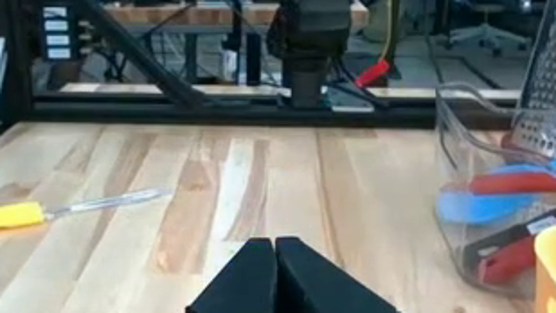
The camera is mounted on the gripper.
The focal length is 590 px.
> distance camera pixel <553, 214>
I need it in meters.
Roughly 0.40 m.
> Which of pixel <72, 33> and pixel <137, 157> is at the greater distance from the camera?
It's pixel <72, 33>.
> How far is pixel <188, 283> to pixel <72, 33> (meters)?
approx 0.49 m
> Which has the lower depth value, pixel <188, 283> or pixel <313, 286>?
Pixel <313, 286>, it seems.
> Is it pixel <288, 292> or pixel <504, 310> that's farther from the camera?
pixel <504, 310>
